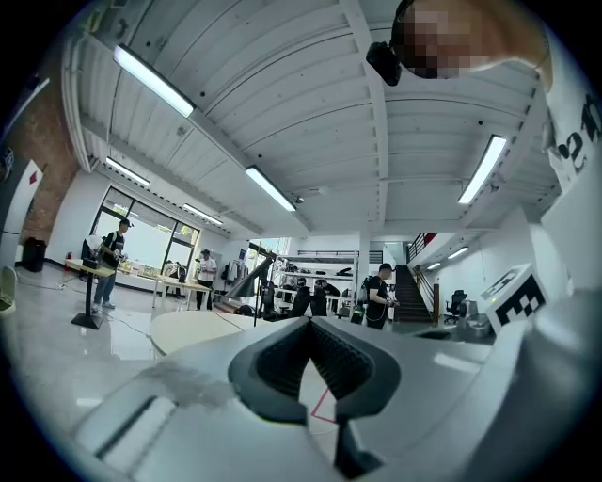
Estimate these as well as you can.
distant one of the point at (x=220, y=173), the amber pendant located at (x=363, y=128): amber pendant not visible
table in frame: yes
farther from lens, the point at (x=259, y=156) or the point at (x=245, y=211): the point at (x=245, y=211)
